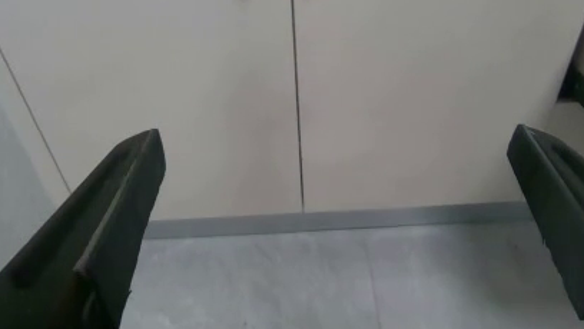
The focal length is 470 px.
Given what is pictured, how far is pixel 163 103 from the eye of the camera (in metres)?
0.71

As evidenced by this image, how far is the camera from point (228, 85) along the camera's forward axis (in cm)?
69.3

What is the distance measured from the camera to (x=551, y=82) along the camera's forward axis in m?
0.71

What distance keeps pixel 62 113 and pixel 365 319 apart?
2.025 feet

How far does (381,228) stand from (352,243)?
75 millimetres

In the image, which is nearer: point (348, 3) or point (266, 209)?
point (348, 3)

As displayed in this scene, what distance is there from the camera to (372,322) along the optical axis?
83.9 cm

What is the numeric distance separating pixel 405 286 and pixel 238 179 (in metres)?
0.38

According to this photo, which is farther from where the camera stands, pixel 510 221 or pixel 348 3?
pixel 510 221

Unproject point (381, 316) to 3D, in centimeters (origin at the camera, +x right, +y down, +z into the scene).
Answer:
(16.3, 28.0, 84.7)

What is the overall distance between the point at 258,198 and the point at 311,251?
0.606 feet

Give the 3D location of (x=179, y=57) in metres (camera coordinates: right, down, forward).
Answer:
(-0.159, -0.150, 0.659)

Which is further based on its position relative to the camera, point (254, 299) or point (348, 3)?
point (254, 299)

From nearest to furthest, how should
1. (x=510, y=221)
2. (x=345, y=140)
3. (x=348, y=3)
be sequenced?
(x=348, y=3) < (x=345, y=140) < (x=510, y=221)

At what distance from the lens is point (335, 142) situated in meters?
0.78

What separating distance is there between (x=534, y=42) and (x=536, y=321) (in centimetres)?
49.6

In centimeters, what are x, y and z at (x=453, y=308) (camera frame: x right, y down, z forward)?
(29.8, 26.7, 85.2)

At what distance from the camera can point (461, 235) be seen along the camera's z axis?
0.97 meters

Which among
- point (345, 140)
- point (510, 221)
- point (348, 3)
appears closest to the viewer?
point (348, 3)

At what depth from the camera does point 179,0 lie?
0.60 m

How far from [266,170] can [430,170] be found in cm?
29.1

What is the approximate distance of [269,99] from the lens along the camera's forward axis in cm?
71.4

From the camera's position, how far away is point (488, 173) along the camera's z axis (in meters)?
0.84
